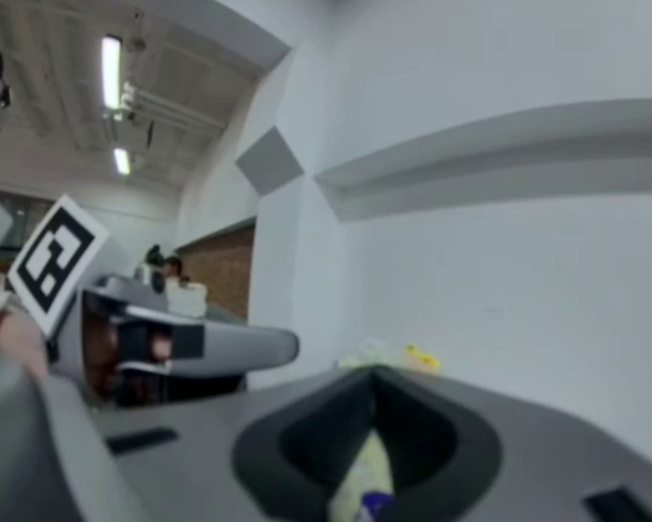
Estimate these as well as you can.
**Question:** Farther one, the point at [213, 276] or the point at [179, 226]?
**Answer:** point at [179, 226]

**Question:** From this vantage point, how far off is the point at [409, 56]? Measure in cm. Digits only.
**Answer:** 50.9

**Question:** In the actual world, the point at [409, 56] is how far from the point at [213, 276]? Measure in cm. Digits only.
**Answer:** 234.1

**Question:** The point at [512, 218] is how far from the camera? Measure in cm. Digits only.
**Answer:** 40.7

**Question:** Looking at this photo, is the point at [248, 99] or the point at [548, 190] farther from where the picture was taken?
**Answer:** point at [248, 99]

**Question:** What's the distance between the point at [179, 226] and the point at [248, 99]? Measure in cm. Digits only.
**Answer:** 332.7

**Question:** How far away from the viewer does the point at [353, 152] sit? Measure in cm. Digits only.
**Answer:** 63.1

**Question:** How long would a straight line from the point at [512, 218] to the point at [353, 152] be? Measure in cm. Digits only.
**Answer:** 48.3

